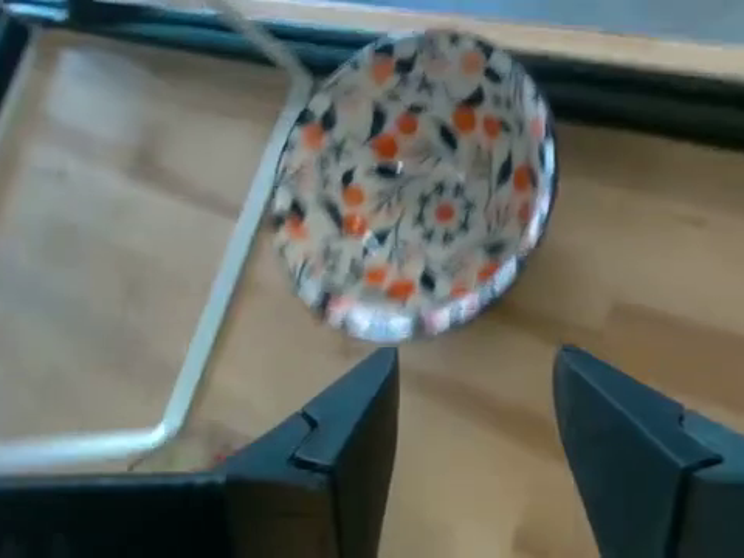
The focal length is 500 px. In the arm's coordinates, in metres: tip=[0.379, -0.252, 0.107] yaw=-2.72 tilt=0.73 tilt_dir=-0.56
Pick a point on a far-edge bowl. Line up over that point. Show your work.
Far-edge bowl: at (416, 177)
Where the gripper would land: (583, 380)
Offset right in the picture ≈ -0.067 m
Offset up in the picture ≈ 0.096 m
Picture right, in the arm's axes = (cos(yaw), sin(yaw)) = (cos(-2.72), sin(-2.72)) = (-0.912, -0.409)
Picture up, in the arm's axes = (-sin(yaw), cos(yaw)) = (0.409, -0.912)
Move = offset right × picture right + offset up × picture up = -0.067 × (-0.912, -0.409) + 0.096 × (0.409, -0.912) = (0.100, -0.060) m
New position = tip + move = (0.379, -0.252) + (0.100, -0.060) = (0.479, -0.312) m
Length of the move = √(0.100² + (-0.060)²) = 0.117 m
Lined up before moving (within 0.02 m)? 0.117 ≥ 0.02, so no
